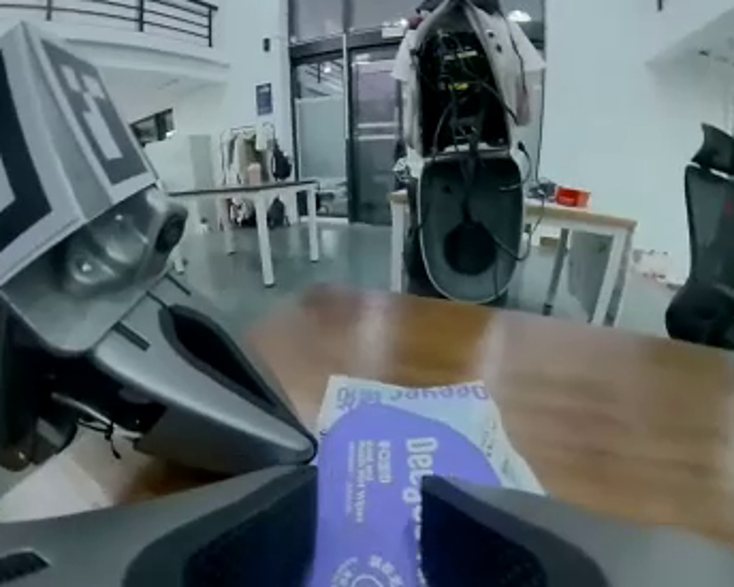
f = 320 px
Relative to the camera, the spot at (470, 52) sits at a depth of seventy centimetres.
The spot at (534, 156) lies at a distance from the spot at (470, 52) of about three hundred seven centimetres.
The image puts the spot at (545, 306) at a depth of two hundred three centimetres.
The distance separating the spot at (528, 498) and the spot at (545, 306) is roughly two hundred twenty-eight centimetres.
